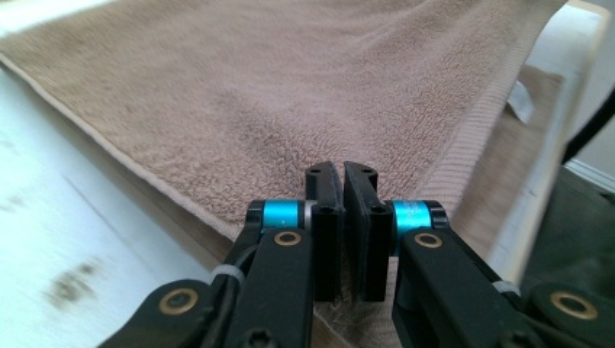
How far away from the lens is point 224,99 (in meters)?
0.225

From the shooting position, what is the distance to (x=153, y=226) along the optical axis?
178 mm

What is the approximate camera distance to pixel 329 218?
8.1 cm

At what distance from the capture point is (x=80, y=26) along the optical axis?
0.261m

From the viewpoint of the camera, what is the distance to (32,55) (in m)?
0.241

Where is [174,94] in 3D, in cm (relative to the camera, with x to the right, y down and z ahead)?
(-9.8, -5.8, 23.1)

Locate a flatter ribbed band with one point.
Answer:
(463,155)

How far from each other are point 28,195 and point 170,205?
0.084m

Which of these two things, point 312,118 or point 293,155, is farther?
point 312,118

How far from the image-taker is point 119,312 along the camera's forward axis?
5.83 inches

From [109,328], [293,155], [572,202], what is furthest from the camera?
[572,202]

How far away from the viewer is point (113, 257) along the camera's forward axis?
0.540 ft

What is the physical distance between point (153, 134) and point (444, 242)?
19.2cm

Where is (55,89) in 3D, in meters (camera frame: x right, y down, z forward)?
(-0.181, -0.061, 0.224)

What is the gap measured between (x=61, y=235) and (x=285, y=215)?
156 mm

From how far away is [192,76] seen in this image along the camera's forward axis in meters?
0.245

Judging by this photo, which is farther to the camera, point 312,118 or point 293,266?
point 312,118

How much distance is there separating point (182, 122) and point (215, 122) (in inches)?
0.91
